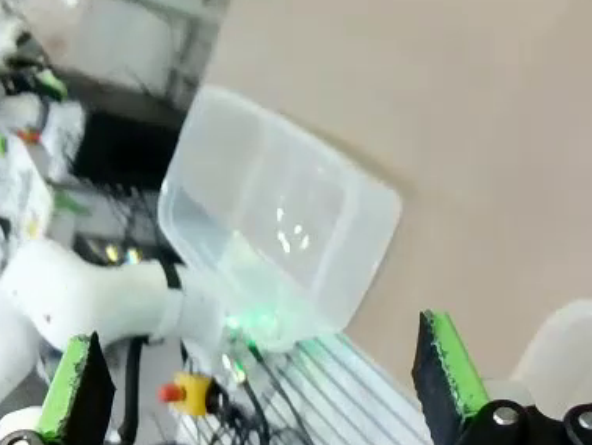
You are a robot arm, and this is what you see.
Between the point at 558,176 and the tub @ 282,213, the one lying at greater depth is the tub @ 282,213.
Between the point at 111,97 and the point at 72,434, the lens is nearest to the point at 72,434.
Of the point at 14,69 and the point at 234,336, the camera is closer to the point at 14,69.
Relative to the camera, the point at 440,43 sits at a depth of 0.56 m.
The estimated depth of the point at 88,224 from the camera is 2.47 m.
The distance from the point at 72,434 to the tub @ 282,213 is 0.62 m.
